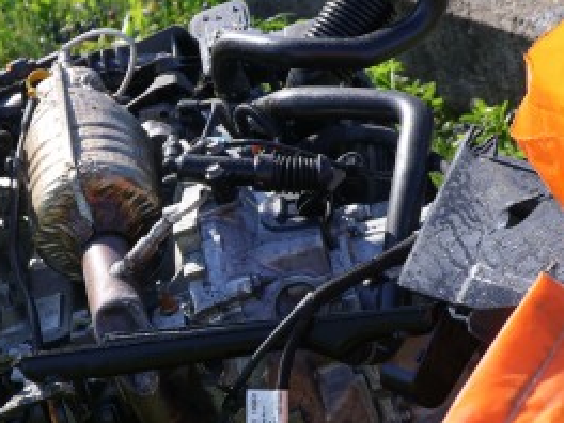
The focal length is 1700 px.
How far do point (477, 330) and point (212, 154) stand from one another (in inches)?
29.2

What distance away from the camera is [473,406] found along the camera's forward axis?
2304mm

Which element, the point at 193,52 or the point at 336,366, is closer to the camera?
the point at 336,366

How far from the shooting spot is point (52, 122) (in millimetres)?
3742

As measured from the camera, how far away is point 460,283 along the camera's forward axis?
3222mm

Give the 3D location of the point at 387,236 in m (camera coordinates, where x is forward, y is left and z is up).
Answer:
(3.44, -0.21, -0.05)

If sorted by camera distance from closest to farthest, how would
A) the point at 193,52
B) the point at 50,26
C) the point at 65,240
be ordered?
1. the point at 65,240
2. the point at 193,52
3. the point at 50,26

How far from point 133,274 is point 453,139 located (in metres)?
1.48

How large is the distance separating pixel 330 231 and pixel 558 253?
0.53 meters

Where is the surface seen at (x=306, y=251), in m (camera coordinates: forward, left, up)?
(3.50, -0.05, -0.08)

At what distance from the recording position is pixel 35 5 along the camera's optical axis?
17.6 ft

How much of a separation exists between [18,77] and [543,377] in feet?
7.48

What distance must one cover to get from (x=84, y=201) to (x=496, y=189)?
0.85 metres

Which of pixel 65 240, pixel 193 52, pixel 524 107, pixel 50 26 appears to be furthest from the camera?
pixel 50 26

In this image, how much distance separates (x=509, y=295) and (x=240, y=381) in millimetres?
568

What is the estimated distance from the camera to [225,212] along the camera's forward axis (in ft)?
11.7

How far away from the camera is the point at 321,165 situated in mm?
3494

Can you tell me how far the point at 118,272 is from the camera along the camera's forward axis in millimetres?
3471

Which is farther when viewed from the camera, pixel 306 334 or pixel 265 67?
pixel 265 67

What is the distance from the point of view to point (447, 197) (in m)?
3.35

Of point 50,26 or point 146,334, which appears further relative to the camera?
point 50,26

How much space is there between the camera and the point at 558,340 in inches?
92.1

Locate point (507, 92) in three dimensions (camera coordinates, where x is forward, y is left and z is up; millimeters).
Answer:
(4876, -635, 334)
